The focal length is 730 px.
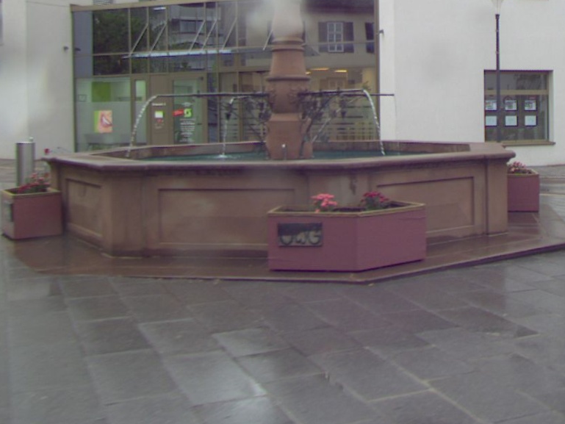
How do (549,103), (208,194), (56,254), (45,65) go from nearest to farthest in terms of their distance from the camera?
(208,194)
(56,254)
(549,103)
(45,65)

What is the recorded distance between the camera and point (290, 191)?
732 centimetres

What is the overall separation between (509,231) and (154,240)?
396 cm

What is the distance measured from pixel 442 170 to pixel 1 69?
879 inches

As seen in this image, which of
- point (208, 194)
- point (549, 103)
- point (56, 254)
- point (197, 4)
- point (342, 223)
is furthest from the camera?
point (197, 4)

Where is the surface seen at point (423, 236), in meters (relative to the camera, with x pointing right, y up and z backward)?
(1.51, -0.26, -7.76)

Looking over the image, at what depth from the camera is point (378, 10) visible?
21.7 metres

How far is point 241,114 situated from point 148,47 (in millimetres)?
16680

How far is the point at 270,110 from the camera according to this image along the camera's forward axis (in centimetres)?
993

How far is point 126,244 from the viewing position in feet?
25.3

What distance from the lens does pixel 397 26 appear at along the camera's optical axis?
814 inches

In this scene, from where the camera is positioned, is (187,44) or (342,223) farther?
(187,44)

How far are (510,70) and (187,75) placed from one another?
1068 centimetres

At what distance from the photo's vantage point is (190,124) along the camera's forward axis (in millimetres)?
24945

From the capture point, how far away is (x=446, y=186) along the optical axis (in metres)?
7.91

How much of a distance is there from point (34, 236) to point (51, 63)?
1843 cm

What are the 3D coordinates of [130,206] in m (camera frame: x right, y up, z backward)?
(-1.52, 0.07, -7.68)

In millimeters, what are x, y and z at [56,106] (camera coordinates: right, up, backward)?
(-7871, 3608, -26383)

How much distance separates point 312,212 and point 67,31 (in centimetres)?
2216

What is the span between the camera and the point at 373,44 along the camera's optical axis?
22.0m

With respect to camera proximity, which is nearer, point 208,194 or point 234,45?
point 208,194

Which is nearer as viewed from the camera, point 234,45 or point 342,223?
point 342,223

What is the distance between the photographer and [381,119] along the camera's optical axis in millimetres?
22059
